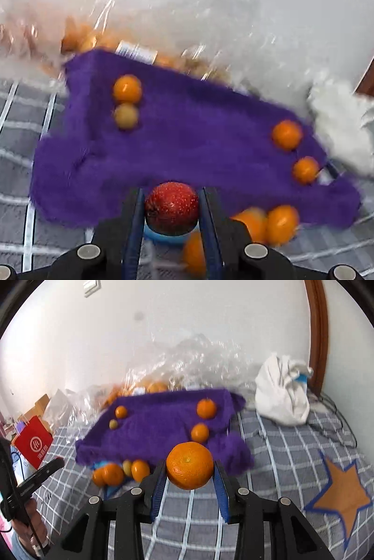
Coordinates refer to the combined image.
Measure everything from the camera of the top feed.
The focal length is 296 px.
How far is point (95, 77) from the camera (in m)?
0.302
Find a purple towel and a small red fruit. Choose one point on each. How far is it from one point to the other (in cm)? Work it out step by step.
Purple towel: pixel (199, 142), depth ≈ 33.4 cm
Small red fruit: pixel (171, 204), depth ≈ 11.0 cm
Difference in the image plane ≈ 3.3 cm
Depth difference = 33.4 - 11.0 = 22.4 cm
Total distance = √(difference in the image plane² + depth difference²) = √(3.3² + 22.4²) = 22.6 cm
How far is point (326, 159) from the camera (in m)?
0.373
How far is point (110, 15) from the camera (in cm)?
41.6
